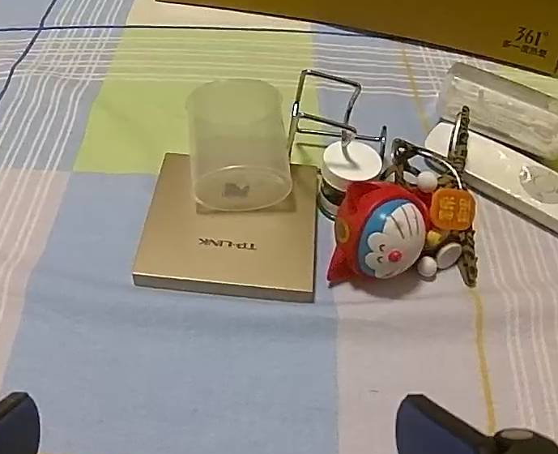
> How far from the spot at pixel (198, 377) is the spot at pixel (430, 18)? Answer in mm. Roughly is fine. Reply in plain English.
Taking depth into account, the spot at pixel (430, 18) and the spot at pixel (198, 377) are 325 millimeters apart.
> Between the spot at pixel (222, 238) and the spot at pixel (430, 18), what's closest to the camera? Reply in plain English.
In the comparison between the spot at pixel (222, 238) and the spot at pixel (430, 18), the closer to the camera is the spot at pixel (222, 238).
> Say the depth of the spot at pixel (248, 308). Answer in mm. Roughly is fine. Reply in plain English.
From where the picture was taken, the spot at pixel (248, 308) is about 280 millimeters away.
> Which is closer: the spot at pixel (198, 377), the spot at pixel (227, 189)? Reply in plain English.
Between the spot at pixel (198, 377) and the spot at pixel (227, 189), the one closer to the camera is the spot at pixel (198, 377).
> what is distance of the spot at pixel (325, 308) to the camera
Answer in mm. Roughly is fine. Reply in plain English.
As far as I can tell, the spot at pixel (325, 308) is 283 millimeters from the camera.
